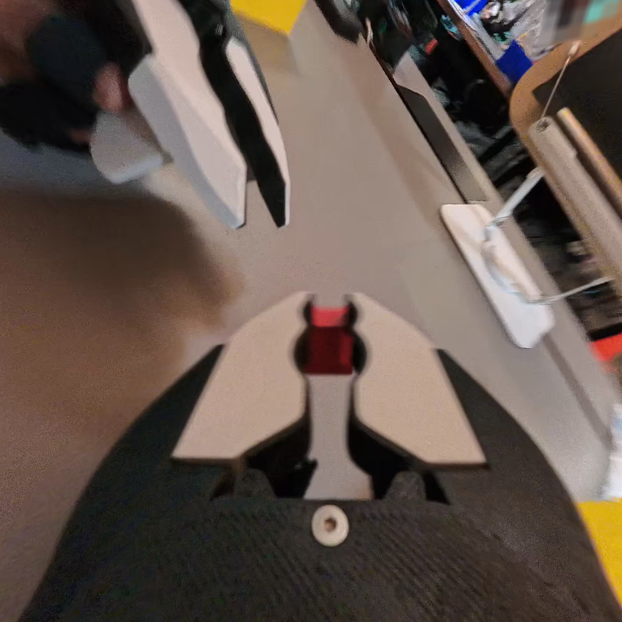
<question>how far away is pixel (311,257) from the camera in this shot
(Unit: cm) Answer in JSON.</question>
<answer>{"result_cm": 25.5}</answer>
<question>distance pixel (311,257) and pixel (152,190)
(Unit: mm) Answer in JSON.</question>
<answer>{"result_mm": 119}</answer>
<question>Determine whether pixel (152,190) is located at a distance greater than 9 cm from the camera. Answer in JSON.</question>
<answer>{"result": true}</answer>
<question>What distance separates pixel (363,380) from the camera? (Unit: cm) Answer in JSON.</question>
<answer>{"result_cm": 8.3}</answer>
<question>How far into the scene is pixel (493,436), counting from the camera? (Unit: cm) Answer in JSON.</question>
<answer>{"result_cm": 6.7}</answer>
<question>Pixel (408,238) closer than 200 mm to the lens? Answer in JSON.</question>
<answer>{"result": false}</answer>
